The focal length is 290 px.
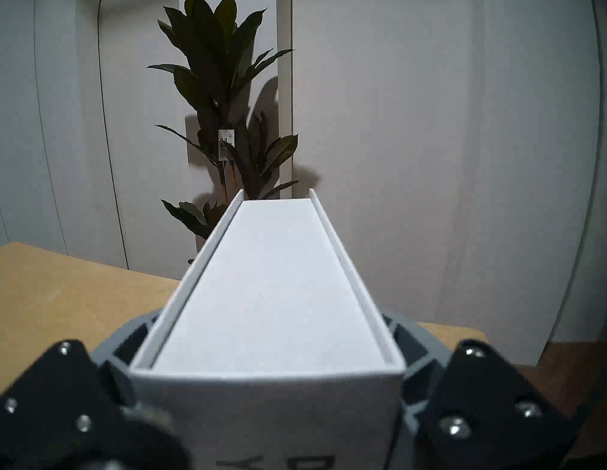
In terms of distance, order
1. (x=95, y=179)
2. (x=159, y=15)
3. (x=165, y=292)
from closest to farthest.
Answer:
(x=165, y=292) < (x=159, y=15) < (x=95, y=179)

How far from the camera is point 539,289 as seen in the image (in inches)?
46.57

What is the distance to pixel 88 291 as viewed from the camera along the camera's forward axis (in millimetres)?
514

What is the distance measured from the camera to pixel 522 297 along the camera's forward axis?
121.6cm

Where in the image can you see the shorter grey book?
(274,317)

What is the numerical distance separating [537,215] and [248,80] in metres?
1.253

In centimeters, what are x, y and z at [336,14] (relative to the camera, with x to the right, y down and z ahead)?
(16.3, -98.1, 118.3)

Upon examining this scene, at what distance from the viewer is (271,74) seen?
1.164 metres

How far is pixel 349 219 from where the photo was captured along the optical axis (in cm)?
150.1

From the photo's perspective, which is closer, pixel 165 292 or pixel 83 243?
pixel 165 292

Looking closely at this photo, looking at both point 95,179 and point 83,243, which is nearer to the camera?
point 95,179

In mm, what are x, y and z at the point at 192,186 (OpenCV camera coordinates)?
(-576, -252, 1462)

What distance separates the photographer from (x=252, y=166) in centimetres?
125.8

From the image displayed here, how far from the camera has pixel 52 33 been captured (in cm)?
133.9

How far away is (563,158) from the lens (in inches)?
39.07

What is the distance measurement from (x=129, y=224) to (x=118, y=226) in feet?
0.299

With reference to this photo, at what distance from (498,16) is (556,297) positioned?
116.1 cm

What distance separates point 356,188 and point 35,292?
1.287m
